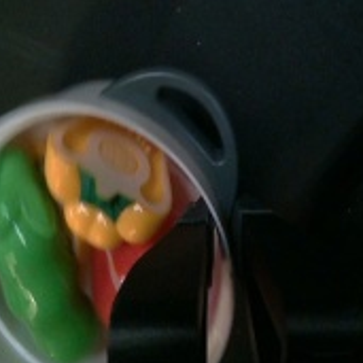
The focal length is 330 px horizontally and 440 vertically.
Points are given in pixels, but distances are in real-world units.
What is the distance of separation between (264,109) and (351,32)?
45mm

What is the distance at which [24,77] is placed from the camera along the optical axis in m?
0.165

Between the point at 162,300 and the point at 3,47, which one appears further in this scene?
the point at 3,47

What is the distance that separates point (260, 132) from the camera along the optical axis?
0.158 metres

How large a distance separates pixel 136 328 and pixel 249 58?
0.108 m

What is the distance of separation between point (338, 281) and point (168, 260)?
0.140ft

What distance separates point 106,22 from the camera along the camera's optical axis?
0.499 feet

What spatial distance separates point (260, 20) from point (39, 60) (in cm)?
10.4

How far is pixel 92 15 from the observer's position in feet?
0.499

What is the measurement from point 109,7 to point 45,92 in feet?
0.150

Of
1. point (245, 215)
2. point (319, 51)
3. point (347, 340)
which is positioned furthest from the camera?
point (319, 51)

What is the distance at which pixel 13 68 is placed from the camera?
0.165 meters

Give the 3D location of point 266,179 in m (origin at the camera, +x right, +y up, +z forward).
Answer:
(0.042, 0.001, 0.164)

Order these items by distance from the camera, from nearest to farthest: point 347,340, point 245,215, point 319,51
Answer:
point 347,340 < point 245,215 < point 319,51

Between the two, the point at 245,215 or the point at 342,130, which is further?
the point at 342,130

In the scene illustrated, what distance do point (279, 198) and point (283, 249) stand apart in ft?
0.261

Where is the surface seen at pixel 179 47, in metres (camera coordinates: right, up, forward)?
(-0.001, 0.046, 0.151)

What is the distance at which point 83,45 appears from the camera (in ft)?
0.514

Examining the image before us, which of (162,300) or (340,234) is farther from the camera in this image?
(340,234)

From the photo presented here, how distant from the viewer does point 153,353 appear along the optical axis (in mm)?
72

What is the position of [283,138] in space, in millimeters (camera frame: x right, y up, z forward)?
(49, 15, 157)

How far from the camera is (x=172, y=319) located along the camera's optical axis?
0.072m

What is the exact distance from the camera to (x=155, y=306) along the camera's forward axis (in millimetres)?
74
